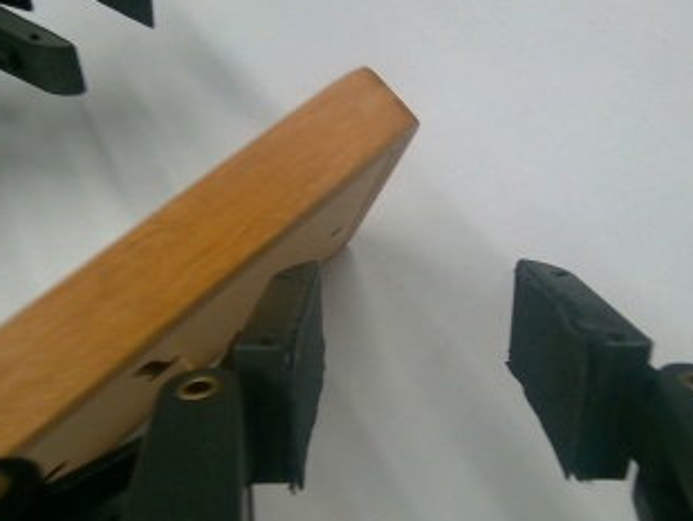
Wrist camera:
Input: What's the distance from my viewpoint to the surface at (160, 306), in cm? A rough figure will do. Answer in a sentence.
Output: The surface at (160, 306) is at a depth of 10 cm.
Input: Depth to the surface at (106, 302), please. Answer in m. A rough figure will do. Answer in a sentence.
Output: The surface at (106, 302) is at a depth of 0.09 m.
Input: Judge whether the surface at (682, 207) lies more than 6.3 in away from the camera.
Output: Yep
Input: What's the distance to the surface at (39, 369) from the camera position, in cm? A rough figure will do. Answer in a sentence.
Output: The surface at (39, 369) lies at roughly 8 cm from the camera.
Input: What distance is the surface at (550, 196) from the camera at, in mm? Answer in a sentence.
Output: From where the picture was taken, the surface at (550, 196) is about 226 mm away.
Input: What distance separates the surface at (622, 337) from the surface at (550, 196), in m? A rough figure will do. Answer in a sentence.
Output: The 3D distance between the surface at (622, 337) and the surface at (550, 196) comes to 0.17 m.
